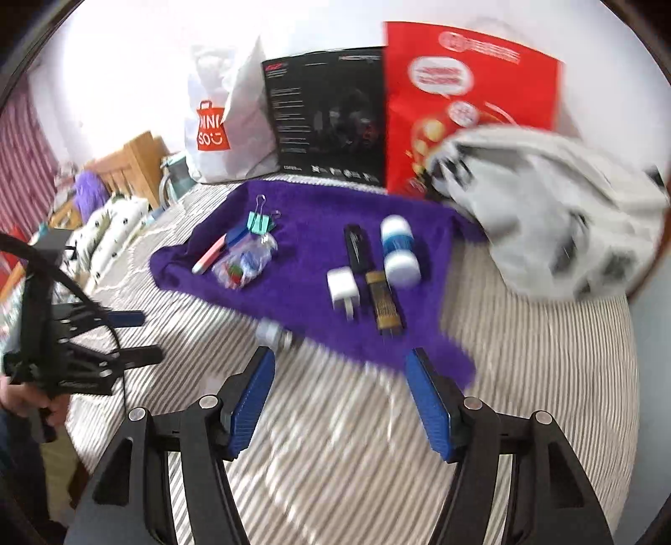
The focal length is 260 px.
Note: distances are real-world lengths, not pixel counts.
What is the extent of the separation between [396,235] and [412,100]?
0.18 metres

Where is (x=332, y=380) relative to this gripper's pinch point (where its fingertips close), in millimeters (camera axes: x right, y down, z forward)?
(-9, 49, 90)

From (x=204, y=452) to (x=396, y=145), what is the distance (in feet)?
1.27

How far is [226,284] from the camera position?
0.27 m

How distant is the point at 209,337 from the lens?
25.5cm

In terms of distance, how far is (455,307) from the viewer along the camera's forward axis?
10.07 inches

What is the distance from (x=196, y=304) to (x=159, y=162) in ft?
2.65

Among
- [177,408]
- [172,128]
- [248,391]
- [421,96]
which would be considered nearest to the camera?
[248,391]

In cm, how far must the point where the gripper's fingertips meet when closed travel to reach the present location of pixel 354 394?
10.0

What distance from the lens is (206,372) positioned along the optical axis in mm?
229

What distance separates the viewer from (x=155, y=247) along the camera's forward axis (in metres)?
0.38

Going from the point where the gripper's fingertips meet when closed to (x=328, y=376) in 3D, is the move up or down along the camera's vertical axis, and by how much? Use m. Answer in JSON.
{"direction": "down", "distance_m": 0.046}

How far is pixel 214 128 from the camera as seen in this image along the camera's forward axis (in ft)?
1.15

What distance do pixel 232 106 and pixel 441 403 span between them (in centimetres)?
47.4

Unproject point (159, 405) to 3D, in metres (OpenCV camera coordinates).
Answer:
(-0.193, 0.128, 0.202)

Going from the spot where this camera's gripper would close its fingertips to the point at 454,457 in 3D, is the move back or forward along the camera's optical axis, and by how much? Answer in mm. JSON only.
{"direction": "back", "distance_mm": 70}

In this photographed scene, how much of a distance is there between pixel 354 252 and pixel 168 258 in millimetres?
244

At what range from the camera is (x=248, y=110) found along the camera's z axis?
1.139ft

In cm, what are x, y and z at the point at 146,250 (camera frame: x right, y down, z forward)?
(-36.3, -6.5, 37.7)

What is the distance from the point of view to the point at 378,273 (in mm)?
274

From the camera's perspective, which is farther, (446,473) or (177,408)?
(177,408)

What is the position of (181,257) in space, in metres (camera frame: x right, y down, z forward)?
(-0.215, -0.038, 0.298)

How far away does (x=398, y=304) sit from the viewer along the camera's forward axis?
25.8 centimetres

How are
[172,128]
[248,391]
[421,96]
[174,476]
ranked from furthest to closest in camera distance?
[172,128]
[421,96]
[174,476]
[248,391]

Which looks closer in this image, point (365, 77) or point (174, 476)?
point (174, 476)

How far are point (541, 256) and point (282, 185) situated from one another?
363mm

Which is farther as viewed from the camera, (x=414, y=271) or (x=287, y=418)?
(x=414, y=271)
